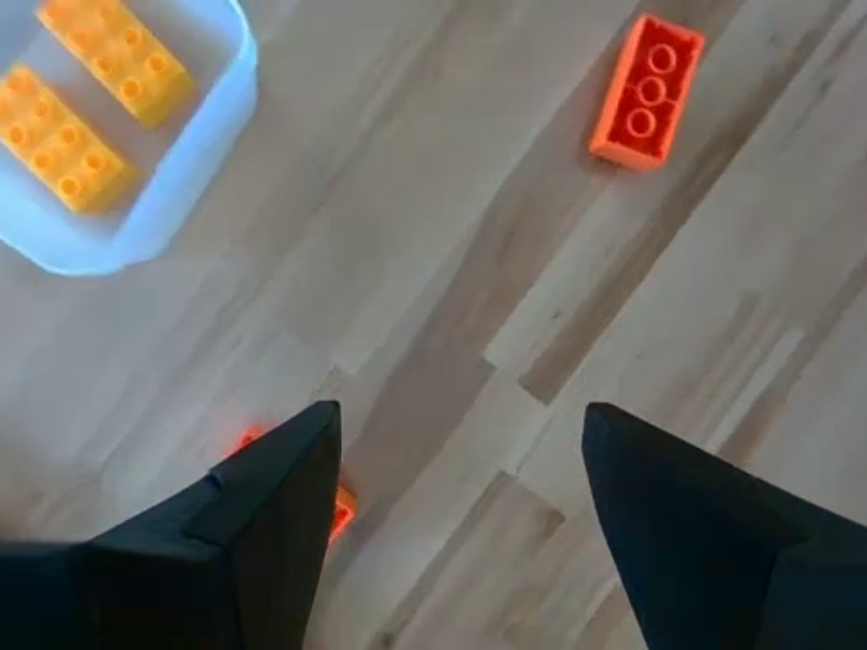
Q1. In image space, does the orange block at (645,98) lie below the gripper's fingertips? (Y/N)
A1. N

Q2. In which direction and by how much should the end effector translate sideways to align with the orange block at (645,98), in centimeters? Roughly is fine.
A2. right by 10

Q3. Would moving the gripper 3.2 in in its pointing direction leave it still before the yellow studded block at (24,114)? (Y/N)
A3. Y

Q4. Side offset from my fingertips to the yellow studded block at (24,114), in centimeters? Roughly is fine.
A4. left by 19

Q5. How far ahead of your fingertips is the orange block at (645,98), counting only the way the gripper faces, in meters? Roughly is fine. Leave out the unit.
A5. 0.21

